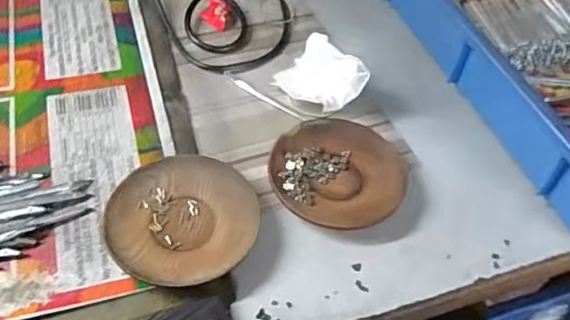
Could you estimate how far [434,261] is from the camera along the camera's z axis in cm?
42.9

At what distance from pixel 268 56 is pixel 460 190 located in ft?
0.787

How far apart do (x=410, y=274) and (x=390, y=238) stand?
3.4 cm

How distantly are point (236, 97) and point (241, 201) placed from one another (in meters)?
0.134

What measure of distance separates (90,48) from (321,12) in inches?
10.53

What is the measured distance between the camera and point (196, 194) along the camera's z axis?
43.7cm

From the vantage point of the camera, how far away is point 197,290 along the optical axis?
0.384 meters

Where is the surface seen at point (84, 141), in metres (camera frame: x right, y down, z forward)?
(-0.175, -0.016, 0.467)

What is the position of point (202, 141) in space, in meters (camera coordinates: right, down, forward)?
(-0.074, -0.016, 0.482)

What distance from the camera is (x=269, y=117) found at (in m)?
0.509

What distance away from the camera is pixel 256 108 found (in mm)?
517

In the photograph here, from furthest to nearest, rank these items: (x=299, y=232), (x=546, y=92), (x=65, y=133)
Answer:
(x=546, y=92) > (x=65, y=133) > (x=299, y=232)

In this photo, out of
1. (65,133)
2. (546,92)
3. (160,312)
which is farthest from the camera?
(546,92)

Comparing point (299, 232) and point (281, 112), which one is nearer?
point (299, 232)

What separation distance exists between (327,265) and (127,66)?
0.284 m

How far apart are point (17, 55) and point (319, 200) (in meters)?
0.334

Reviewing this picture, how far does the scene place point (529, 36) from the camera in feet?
1.881

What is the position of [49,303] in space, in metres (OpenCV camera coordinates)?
(-0.165, 0.100, 0.374)

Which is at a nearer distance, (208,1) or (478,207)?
(478,207)

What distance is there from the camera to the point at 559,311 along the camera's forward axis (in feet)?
1.760

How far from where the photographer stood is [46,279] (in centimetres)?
38.4

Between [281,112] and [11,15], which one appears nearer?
[281,112]

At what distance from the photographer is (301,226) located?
431mm
